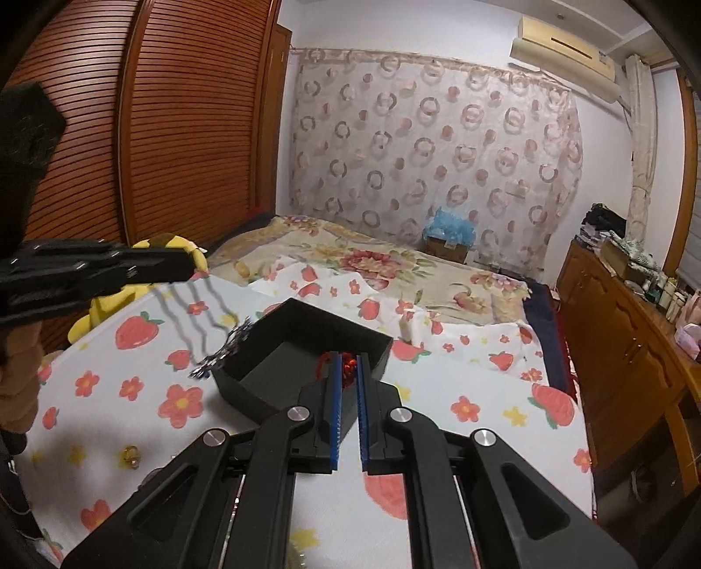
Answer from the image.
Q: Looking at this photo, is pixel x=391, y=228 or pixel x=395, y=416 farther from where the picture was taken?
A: pixel x=391, y=228
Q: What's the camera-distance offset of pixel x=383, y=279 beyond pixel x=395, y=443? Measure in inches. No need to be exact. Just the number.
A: 41
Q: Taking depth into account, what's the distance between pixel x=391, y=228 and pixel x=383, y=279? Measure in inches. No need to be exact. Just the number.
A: 44
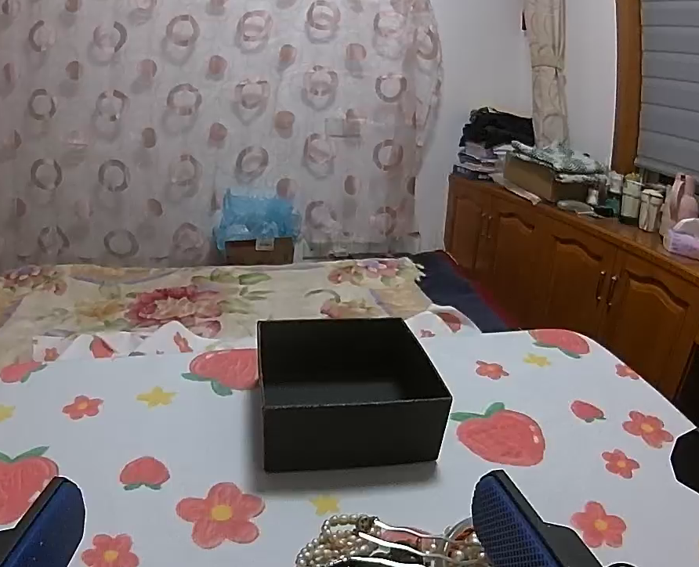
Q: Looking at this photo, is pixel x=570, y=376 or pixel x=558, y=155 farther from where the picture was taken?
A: pixel x=558, y=155
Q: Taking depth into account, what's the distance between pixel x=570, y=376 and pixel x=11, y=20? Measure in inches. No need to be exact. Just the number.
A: 94
